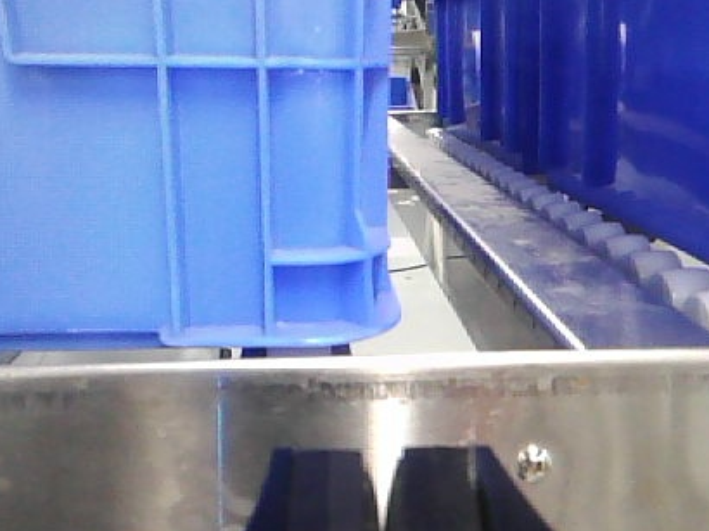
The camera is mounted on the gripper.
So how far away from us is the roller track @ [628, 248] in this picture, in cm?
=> ~42.7 centimetres
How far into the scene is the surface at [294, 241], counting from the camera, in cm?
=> ~24.6 centimetres
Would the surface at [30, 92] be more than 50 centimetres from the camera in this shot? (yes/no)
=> no
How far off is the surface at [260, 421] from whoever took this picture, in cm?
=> ~19.2 centimetres
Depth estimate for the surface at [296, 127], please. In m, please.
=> ~0.237 metres
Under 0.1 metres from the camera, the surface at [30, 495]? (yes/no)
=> no
